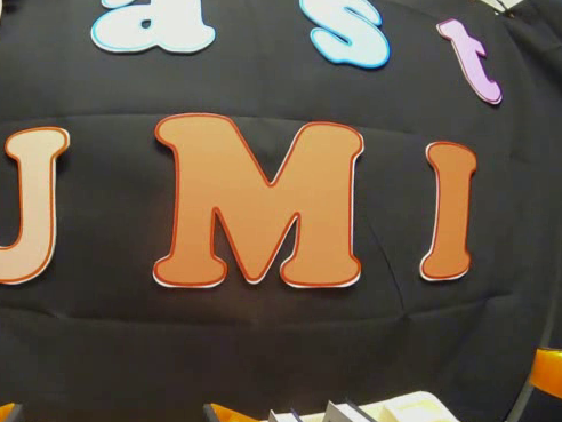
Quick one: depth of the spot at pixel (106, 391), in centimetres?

54.9 cm.

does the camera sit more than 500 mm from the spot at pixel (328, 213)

Yes.

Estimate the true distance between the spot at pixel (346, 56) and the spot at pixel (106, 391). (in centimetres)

87.5 cm.

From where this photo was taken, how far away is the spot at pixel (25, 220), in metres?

0.491 m.

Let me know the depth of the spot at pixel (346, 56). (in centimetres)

68.7 cm.

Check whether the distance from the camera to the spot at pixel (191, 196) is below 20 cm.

No.

